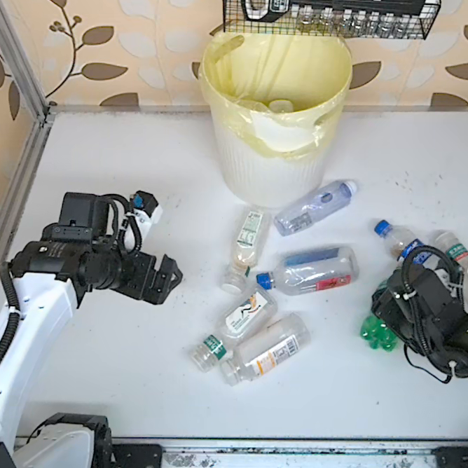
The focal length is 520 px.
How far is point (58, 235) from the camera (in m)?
0.639
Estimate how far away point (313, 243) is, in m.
1.001
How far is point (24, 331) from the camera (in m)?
0.492
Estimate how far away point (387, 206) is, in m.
1.059
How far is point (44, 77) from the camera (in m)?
1.203
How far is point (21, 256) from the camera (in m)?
0.576
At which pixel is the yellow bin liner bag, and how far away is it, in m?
(283, 94), 1.083 m
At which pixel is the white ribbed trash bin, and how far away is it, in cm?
(268, 157), 88.0 cm
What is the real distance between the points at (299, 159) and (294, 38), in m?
0.258
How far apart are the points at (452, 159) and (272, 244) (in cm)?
45.3
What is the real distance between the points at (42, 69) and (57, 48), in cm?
8.3
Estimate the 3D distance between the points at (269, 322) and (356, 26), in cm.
52.9
